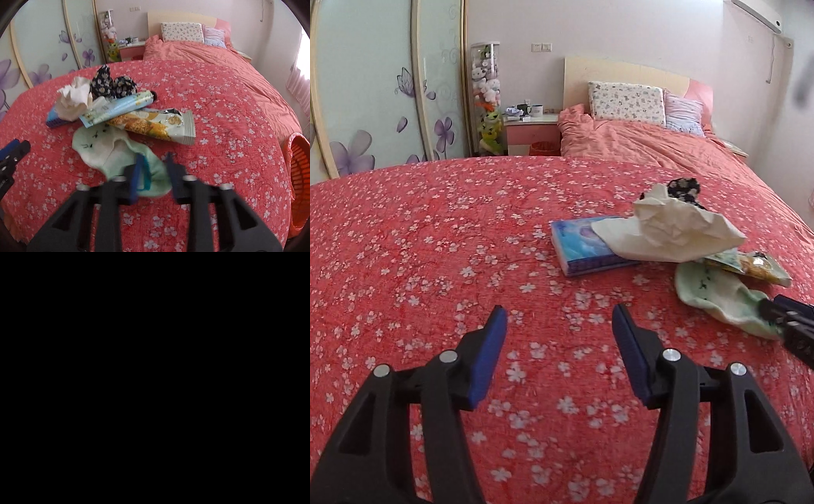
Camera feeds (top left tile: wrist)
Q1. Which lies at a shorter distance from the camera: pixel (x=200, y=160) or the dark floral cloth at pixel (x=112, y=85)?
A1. Checking pixel (x=200, y=160) against the dark floral cloth at pixel (x=112, y=85), the one with less depth is pixel (x=200, y=160).

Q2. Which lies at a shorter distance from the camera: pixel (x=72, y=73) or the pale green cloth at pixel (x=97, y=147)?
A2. Checking pixel (x=72, y=73) against the pale green cloth at pixel (x=97, y=147), the one with less depth is the pale green cloth at pixel (x=97, y=147).

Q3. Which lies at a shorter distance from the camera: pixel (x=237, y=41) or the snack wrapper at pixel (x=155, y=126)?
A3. Checking pixel (x=237, y=41) against the snack wrapper at pixel (x=155, y=126), the one with less depth is the snack wrapper at pixel (x=155, y=126).

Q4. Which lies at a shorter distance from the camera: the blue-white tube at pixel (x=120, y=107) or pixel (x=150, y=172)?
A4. Checking the blue-white tube at pixel (x=120, y=107) against pixel (x=150, y=172), the one with less depth is pixel (x=150, y=172).

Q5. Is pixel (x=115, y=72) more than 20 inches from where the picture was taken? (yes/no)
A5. no

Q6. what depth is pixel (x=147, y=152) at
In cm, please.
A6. Pixel (x=147, y=152) appears at a camera distance of 12.3 centimeters.

